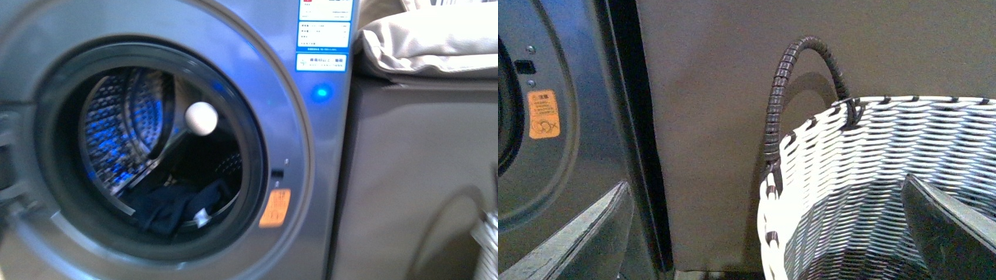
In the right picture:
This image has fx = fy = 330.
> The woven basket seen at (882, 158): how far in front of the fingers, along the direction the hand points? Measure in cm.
18.7 centimetres.
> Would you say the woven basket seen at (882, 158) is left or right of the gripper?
That's right.
